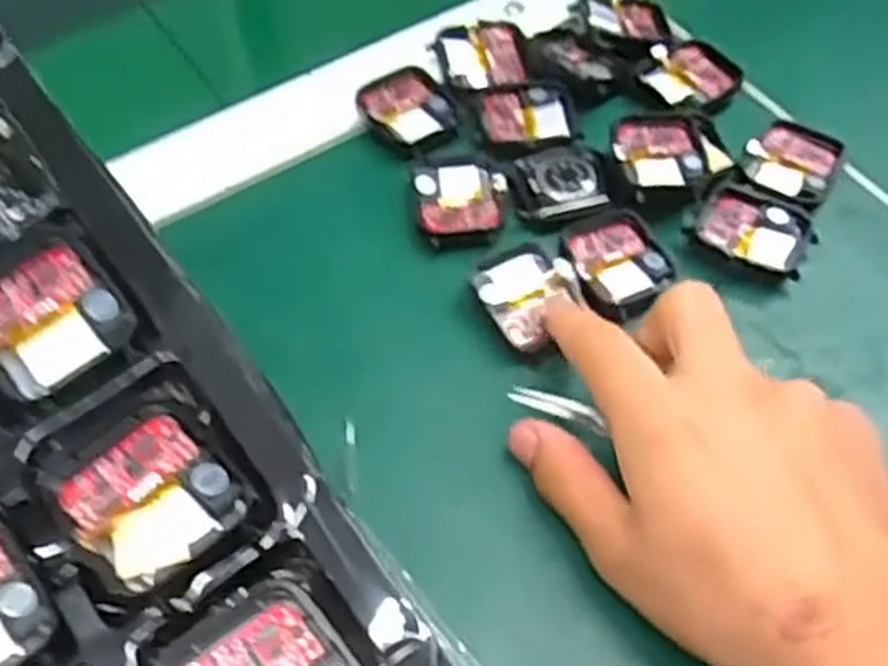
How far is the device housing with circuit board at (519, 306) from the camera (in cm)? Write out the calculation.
Edge pixels: (488, 260), (547, 348)
Physical span ≈ 4.1 cm
Span in pixels = √((547 - 488)² + (348 - 260)²) = 106 px
Focal length ≈ 920 px
Distance = focal length · physical span / span in pixels = 920 · 4.1 / 106 = 35.6 cm
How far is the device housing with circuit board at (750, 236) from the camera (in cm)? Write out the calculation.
Edge pixels: (692, 209), (805, 259)
Physical span ≈ 5.1 cm
Span in pixels = √((805 - 692)² + (259 - 209)²) = 124 px
Distance = focal length · physical span / span in pixels = 920 · 5.1 / 124 = 37.8 cm
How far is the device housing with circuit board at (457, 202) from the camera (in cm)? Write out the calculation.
Edge pixels: (413, 200), (504, 200)
Physical span ≈ 3.8 cm
Span in pixels = 504 - 413 = 91 px
Distance = focal length · physical span / span in pixels = 920 · 3.8 / 91 = 38.4 cm
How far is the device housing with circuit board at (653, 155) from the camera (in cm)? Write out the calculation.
Edge pixels: (610, 155), (706, 155)
Physical span ≈ 4.0 cm
Span in pixels = 706 - 610 = 96 px
Distance = focal length · physical span / span in pixels = 920 · 4.0 / 96 = 38.3 cm
